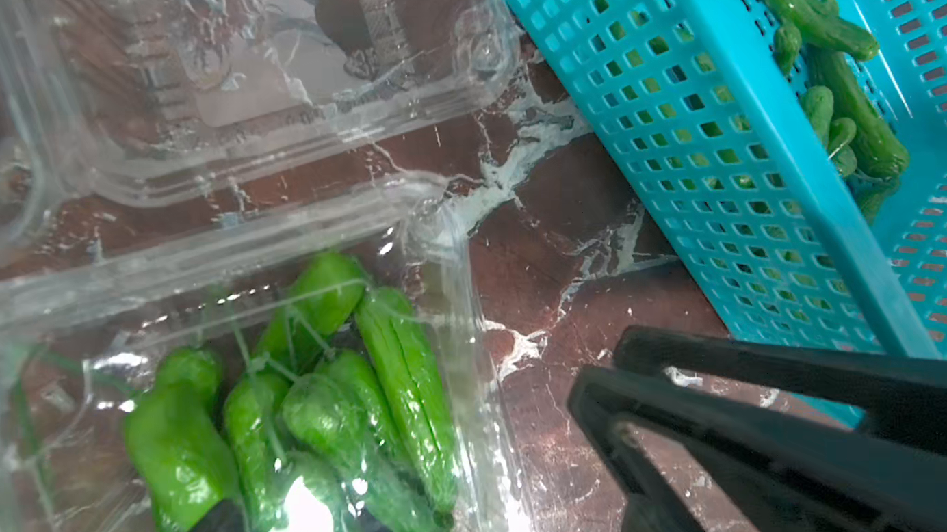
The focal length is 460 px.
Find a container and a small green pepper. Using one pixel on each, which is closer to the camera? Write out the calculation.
Container: pixel (237, 11), depth ~ 18.1 cm
Small green pepper: pixel (323, 297), depth ~ 15.8 cm
Compare the depths: 15.8 < 18.1
Closer to the camera: small green pepper
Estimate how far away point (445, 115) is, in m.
0.205
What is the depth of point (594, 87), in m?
0.195
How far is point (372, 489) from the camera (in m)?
0.147
